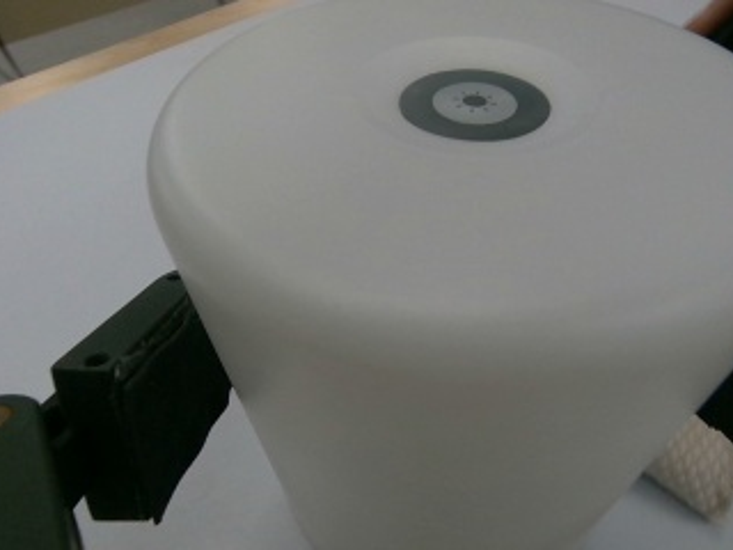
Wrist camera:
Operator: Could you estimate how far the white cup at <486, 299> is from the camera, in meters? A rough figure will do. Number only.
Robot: 0.04
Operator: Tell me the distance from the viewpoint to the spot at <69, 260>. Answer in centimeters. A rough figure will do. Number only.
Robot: 23
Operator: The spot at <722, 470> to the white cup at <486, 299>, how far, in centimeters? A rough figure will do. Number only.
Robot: 14
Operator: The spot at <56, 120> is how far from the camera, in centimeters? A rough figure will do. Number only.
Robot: 32
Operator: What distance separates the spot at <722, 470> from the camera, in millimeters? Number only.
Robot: 137
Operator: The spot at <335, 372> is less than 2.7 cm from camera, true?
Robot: no
